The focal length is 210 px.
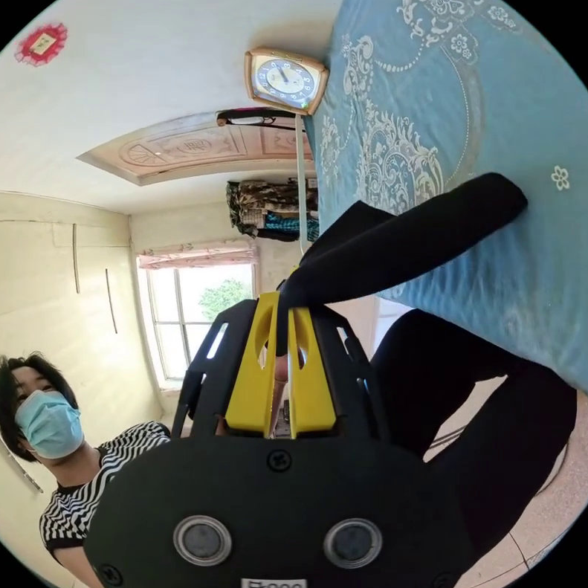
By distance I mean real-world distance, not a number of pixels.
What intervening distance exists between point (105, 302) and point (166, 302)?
930 mm

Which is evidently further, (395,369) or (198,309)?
(198,309)

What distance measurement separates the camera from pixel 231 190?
181.1 cm

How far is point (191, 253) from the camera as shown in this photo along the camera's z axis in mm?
2452

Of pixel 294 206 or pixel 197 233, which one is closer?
pixel 294 206

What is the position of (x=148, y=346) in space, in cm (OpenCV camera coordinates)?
(-231.4, 83.0, 278.3)

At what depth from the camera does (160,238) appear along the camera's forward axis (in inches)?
95.25

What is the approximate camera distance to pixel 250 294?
2787 mm

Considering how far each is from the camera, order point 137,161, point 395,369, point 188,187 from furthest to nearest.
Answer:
point 188,187, point 137,161, point 395,369

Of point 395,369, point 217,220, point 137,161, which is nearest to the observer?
point 395,369

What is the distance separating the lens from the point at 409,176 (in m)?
0.25

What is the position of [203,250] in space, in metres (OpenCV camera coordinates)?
(-1.125, -0.553, 2.437)

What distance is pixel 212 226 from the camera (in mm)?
2432

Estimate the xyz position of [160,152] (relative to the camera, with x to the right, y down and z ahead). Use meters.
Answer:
(-0.939, -1.025, 1.116)

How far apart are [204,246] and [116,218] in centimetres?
130.3

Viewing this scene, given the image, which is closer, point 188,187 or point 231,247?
point 188,187

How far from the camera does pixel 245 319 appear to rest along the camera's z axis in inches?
3.77

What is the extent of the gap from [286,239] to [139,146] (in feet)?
5.30

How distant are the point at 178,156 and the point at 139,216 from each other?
166.3cm

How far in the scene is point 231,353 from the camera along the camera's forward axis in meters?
0.08

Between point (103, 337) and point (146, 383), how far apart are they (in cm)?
123.6

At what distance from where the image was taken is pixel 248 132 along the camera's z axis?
3.522 feet

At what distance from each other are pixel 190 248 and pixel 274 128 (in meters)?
1.89
